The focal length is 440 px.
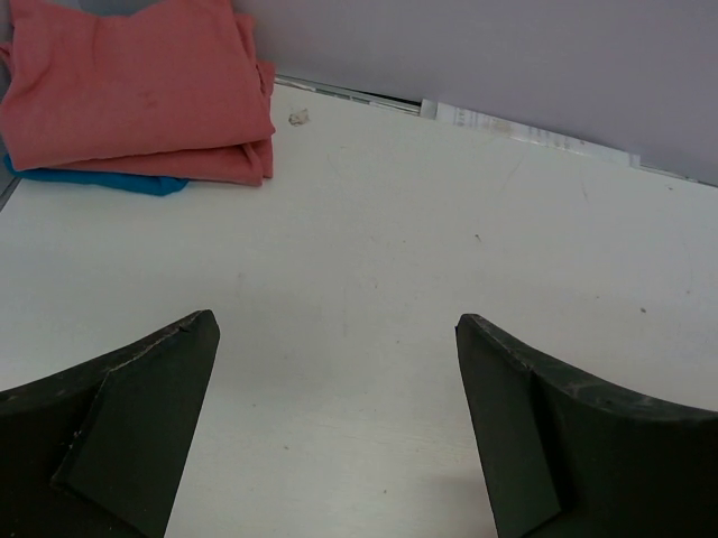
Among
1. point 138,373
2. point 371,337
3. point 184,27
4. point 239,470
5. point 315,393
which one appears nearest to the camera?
point 138,373

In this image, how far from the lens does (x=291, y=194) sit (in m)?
0.507

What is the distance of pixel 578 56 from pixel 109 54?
1.751ft

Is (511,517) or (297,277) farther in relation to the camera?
(297,277)

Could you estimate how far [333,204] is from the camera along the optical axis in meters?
0.508

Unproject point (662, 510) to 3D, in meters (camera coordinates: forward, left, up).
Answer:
(0.056, -0.040, -0.031)

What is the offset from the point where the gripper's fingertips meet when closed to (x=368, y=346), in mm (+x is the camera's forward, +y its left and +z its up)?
(291, -23, -57)

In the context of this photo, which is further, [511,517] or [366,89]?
[366,89]

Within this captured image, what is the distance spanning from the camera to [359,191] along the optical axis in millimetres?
521

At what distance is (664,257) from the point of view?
53.9 centimetres

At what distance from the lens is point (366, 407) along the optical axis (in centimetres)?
41.5

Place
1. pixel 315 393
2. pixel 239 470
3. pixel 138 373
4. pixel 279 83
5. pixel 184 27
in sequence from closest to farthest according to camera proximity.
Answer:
pixel 138 373
pixel 239 470
pixel 315 393
pixel 184 27
pixel 279 83

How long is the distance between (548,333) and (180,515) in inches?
15.54

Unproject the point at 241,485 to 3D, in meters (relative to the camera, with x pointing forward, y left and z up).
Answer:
(0.373, 0.093, -0.182)

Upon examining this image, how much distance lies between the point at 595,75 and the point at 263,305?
489 mm

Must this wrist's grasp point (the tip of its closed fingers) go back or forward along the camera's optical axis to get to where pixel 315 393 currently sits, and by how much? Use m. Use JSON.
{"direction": "forward", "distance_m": 0.265}

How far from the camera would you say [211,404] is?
0.398 metres

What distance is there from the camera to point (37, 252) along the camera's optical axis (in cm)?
43.7

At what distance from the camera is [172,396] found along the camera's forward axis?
0.381ft

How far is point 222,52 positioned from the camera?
0.485 metres

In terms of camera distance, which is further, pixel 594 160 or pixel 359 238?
pixel 594 160

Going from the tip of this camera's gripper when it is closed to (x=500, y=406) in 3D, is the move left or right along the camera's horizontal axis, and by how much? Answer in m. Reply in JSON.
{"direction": "right", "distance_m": 0.042}

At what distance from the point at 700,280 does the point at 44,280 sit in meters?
0.734

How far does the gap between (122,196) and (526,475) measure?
1.628 feet

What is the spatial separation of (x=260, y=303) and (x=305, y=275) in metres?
0.055

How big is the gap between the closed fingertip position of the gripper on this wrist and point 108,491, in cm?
8.0

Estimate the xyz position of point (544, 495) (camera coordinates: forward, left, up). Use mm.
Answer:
(83, -37, -42)
